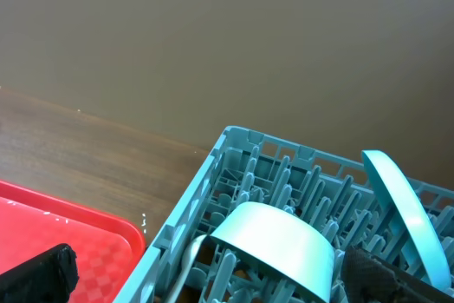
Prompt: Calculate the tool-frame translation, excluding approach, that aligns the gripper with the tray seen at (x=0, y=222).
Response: left: 23.9 centimetres, then down: 13.1 centimetres

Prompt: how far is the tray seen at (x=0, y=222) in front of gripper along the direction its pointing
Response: 18.4 centimetres

